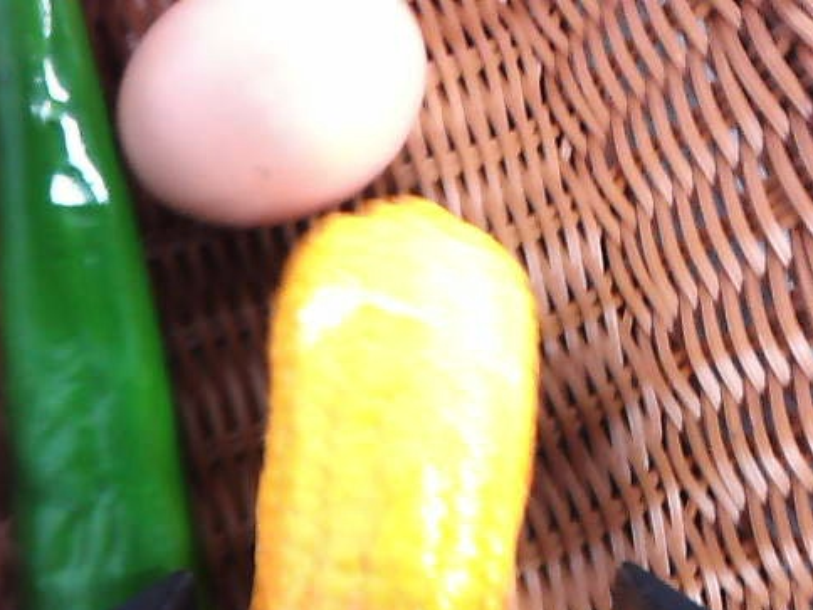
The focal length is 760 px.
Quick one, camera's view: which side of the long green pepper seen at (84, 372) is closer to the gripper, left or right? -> right
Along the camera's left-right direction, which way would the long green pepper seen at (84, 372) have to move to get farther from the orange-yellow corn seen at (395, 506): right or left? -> left
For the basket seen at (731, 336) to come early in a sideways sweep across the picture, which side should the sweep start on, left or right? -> right
